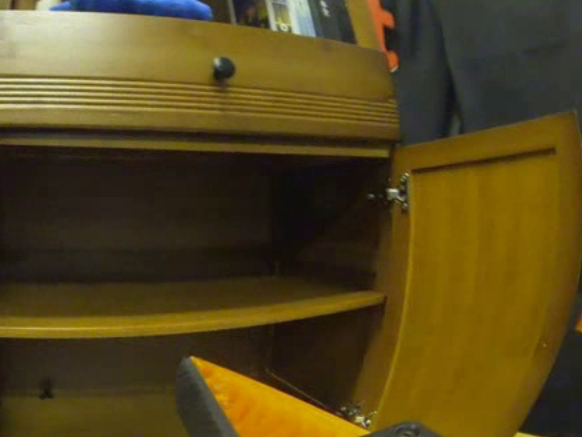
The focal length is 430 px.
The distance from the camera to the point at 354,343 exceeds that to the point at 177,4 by 21.9 cm.
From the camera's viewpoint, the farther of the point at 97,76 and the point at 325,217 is the point at 325,217.
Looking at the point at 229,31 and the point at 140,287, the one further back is the point at 140,287.
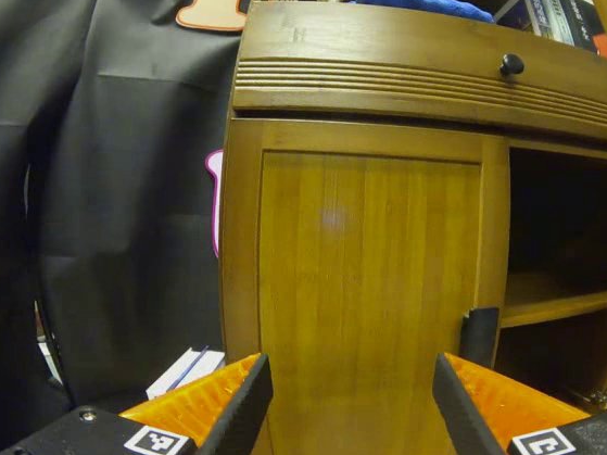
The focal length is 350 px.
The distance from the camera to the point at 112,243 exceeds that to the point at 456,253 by 26.5 cm.
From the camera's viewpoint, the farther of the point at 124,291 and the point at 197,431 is the point at 124,291.
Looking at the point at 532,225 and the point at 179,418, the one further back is the point at 532,225.
